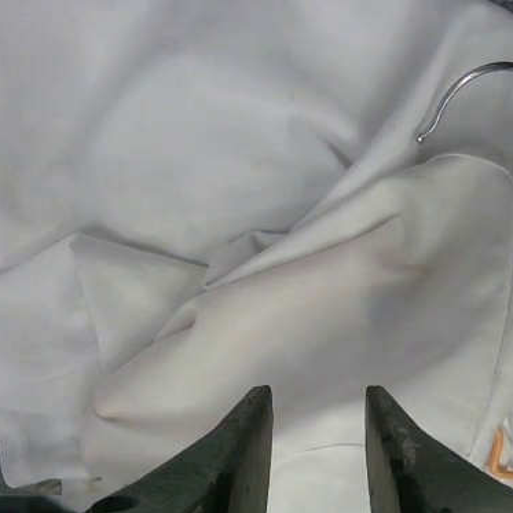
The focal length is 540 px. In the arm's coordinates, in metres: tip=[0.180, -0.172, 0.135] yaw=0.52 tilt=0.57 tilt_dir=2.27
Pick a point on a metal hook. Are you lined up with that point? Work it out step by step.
Metal hook: at (491, 68)
Going straight down, the gripper lands at: (346, 292)
Error right in the picture ~ 0.059 m
Error up in the picture ~ 0.097 m
Picture right, in the arm's axes = (cos(yaw), sin(yaw)) = (cos(0.52), sin(0.52)) = (0.868, 0.497)
Picture up, in the arm's axes = (-sin(yaw), cos(yaw)) = (-0.497, 0.868)
Move = error right * picture right + error up * picture up = 0.059 * (0.868, 0.497) + 0.097 * (-0.497, 0.868) = (0.003, 0.114) m
New position = tip + move = (0.180, -0.172) + (0.003, 0.114) = (0.183, -0.058) m
Length of the move = sqrt(0.003**2 + 0.114**2) = 0.114 m
Lined up (within 0.02 m)? 0.114 >= 0.02, so no
